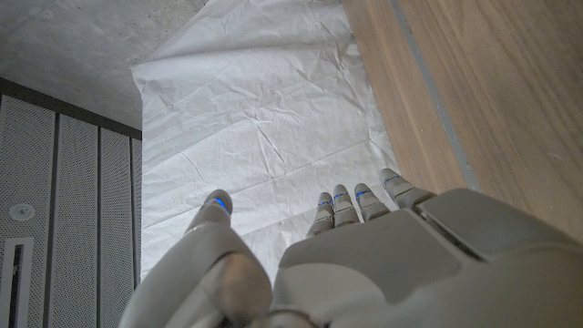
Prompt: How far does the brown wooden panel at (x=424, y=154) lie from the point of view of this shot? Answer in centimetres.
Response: 33.9 cm.

